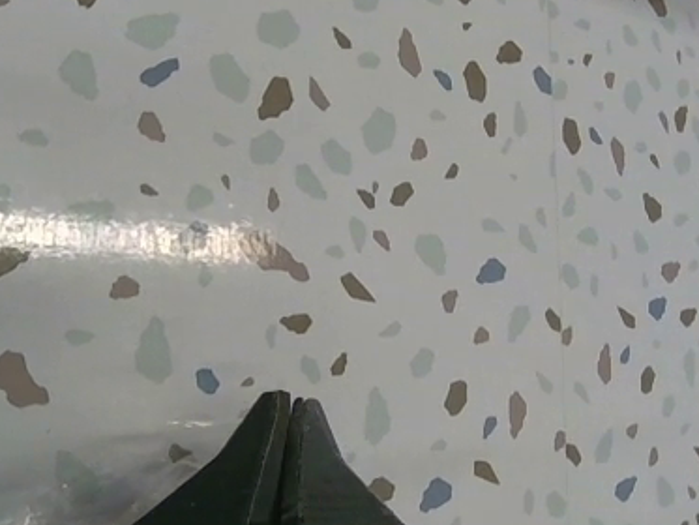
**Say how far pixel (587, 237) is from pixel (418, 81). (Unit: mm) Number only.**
129

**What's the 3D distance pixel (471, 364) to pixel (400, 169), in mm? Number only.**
91

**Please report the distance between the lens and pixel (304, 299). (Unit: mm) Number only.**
275

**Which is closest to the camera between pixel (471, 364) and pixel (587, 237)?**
pixel (471, 364)

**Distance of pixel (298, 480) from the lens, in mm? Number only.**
96

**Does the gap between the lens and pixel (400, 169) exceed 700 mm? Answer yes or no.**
No.

